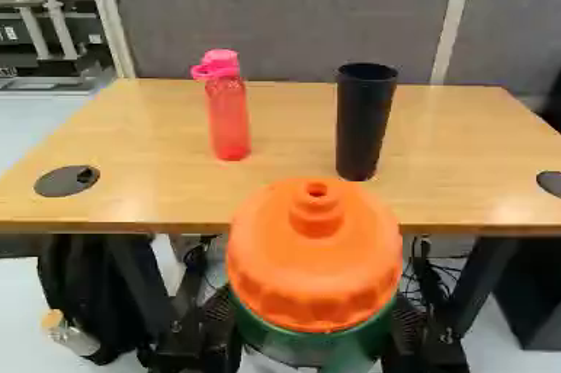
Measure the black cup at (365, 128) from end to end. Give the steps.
Physical size ≈ 17.9 cm
Edges: (365, 179), (367, 63)
Apparent size = √((367 - 365)² + (179 - 63)²) = 116 px
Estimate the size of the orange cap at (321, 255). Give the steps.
Physical size ≈ 6.3 cm
Edges: (227, 255), (400, 255)
Apparent size = 400 - 227 = 173 px
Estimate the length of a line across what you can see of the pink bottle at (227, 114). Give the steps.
Physical size ≈ 17.2 cm
Edges: (211, 51), (238, 158)
Apparent size = √((238 - 211)² + (158 - 51)²) = 110 px
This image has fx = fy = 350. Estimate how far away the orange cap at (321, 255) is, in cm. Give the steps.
Distance = focal length × physical size / apparent size = 350 × 6.3 / 173 = 12.7 cm
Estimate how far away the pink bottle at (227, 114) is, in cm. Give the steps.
Distance = focal length × physical size / apparent size = 350 × 17.2 / 110 = 54.7 cm
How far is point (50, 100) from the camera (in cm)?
256.7
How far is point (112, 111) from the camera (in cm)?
76.5
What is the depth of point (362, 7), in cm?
86.4
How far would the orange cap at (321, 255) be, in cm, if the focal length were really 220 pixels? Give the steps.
Distance = focal length × physical size / apparent size = 220 × 6.3 / 173 = 8.0 cm
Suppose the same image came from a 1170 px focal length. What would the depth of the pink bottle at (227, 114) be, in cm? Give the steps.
Distance = focal length × physical size / apparent size = 1170 × 17.2 / 110 = 182.9 cm
